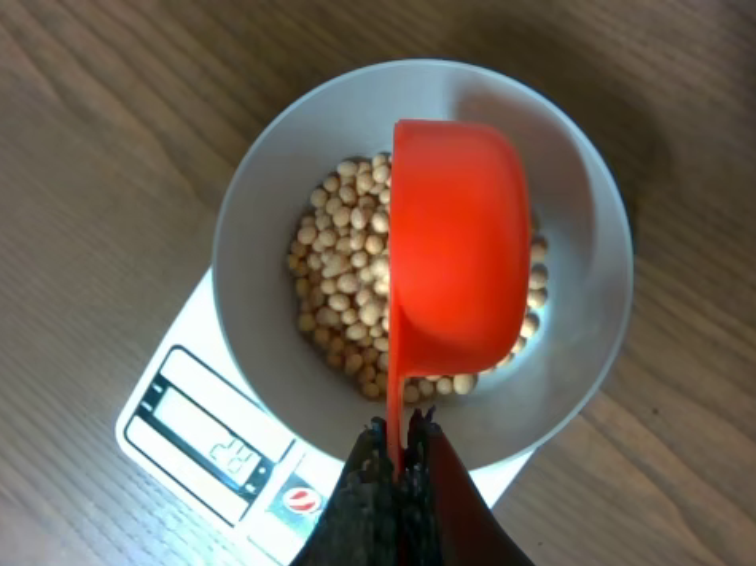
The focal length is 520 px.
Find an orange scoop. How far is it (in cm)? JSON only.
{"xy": [460, 201], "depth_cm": 10.0}
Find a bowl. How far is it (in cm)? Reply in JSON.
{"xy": [498, 420], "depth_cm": 16.1}
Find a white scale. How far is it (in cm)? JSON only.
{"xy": [198, 434], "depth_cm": 22.6}
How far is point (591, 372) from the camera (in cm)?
14.4
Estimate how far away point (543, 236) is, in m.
0.182
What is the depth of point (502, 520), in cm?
22.5
